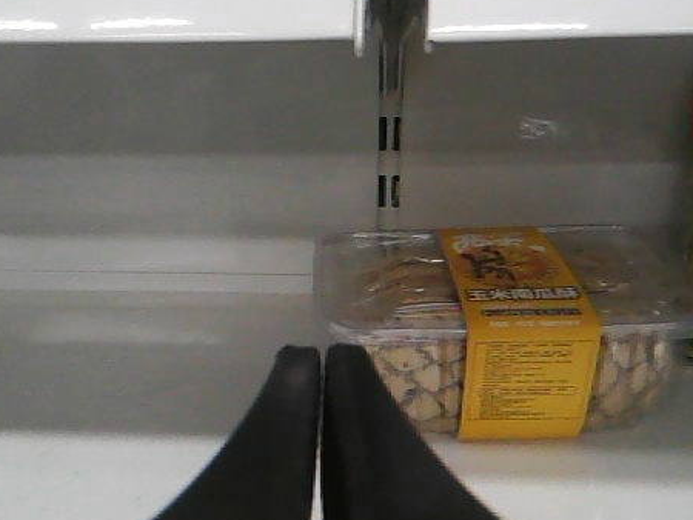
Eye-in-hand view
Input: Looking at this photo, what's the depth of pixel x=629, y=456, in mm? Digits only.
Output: 460
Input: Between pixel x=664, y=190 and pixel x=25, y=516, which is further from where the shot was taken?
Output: pixel x=664, y=190
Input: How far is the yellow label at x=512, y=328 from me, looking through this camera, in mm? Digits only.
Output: 428
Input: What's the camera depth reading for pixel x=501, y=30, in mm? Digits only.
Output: 206
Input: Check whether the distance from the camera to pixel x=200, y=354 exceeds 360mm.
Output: yes
